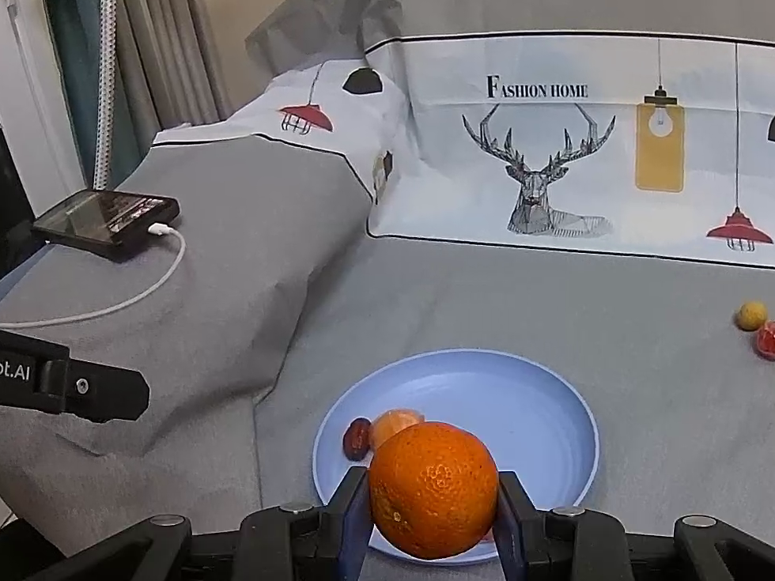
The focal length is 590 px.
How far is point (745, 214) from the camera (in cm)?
61.9
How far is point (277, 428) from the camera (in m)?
0.463
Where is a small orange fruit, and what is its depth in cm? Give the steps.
Position in the image: (432, 477)
Edges: (433, 422), (433, 558)
Apparent span = 558 - 422 = 136 px
True span ≈ 3.1 cm
Depth = focal length · true span / apparent span = 590 · 3.1 / 136 = 13.4 cm
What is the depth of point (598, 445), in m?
0.380
